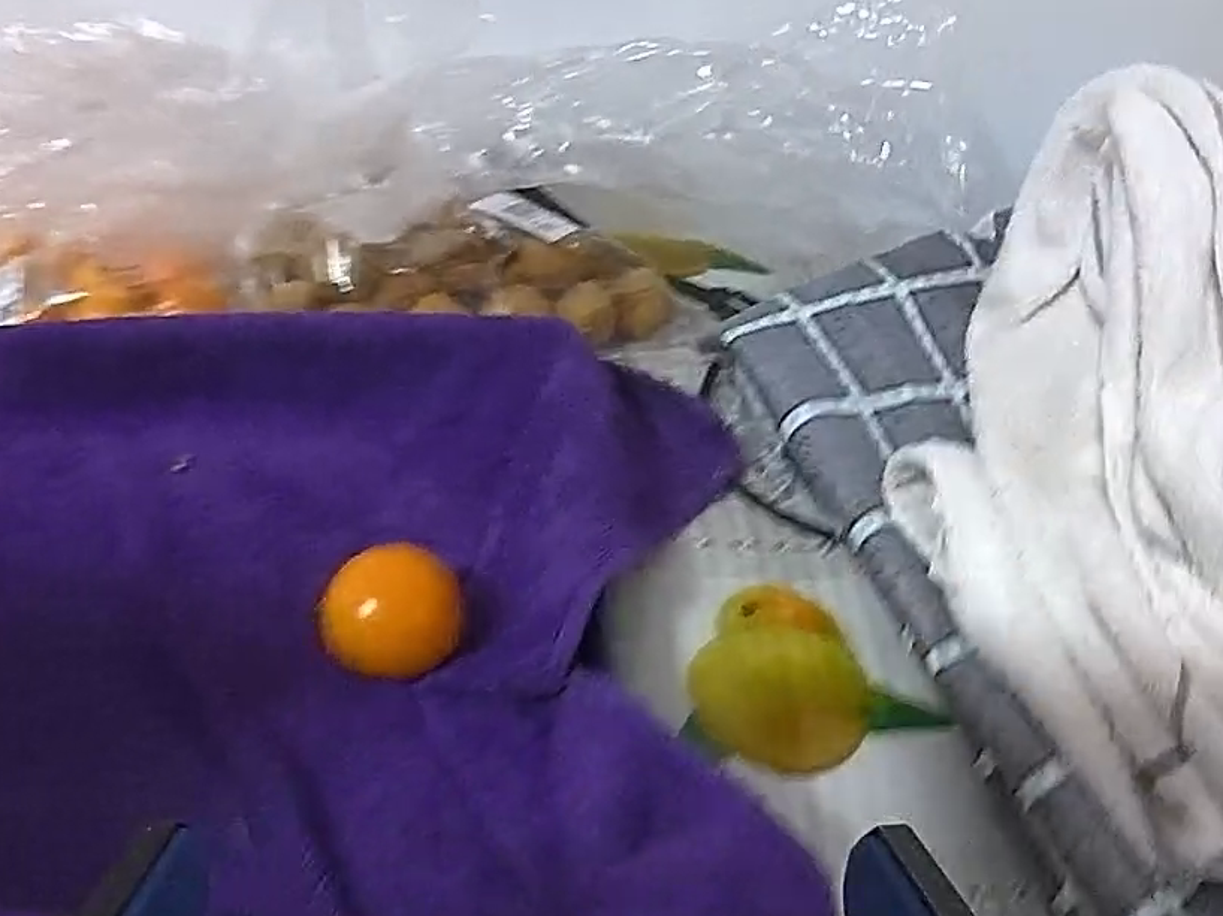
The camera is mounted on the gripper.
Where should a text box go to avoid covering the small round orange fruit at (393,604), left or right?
right
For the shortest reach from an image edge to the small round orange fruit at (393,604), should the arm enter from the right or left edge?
left
